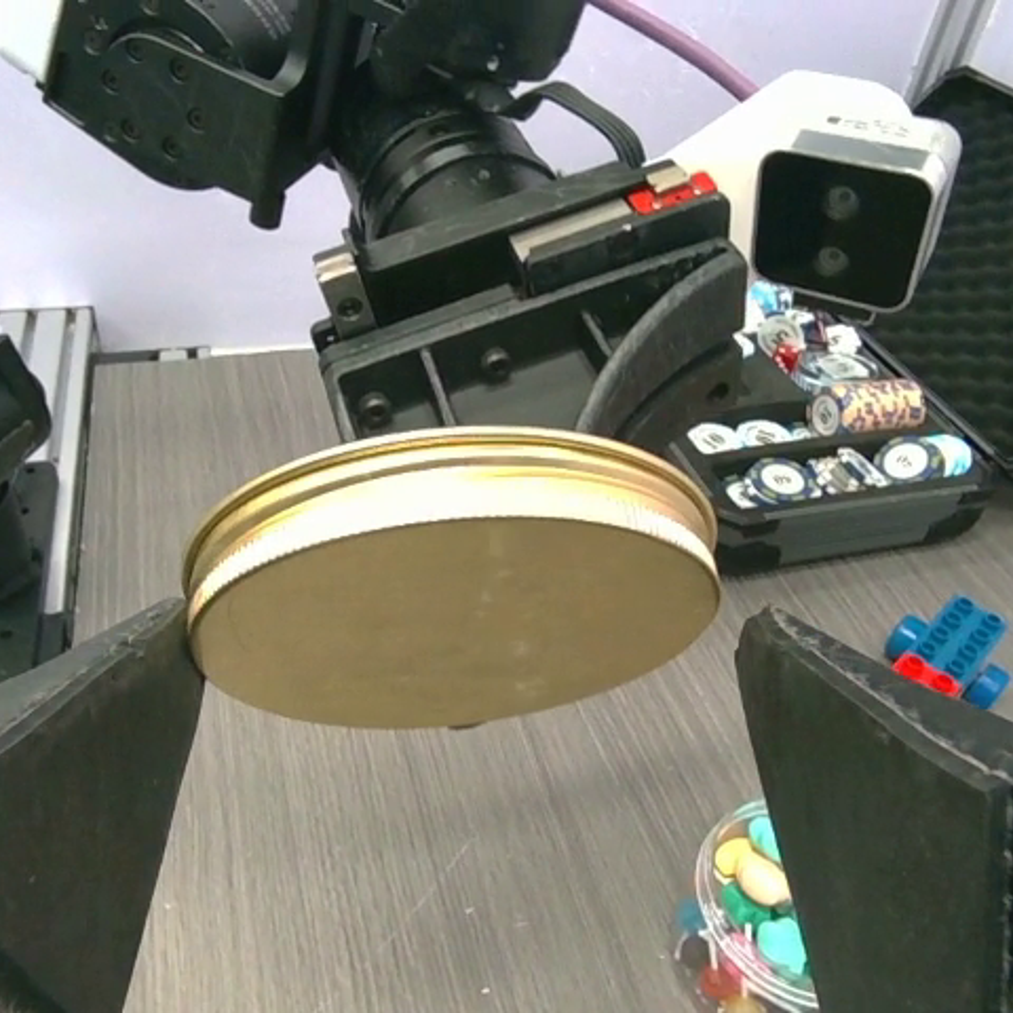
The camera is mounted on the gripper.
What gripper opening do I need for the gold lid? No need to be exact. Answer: 73 mm
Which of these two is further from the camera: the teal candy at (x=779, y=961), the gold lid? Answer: The teal candy
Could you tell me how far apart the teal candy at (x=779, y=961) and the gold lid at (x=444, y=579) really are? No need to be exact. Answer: 311 mm
